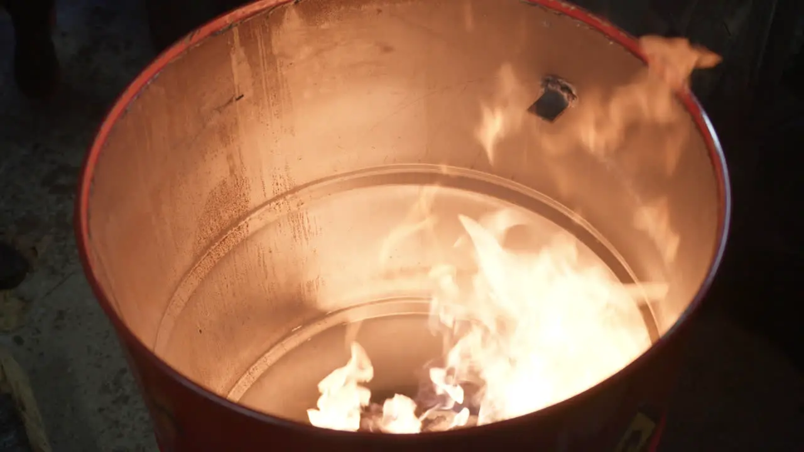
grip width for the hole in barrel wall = 3 centimeters
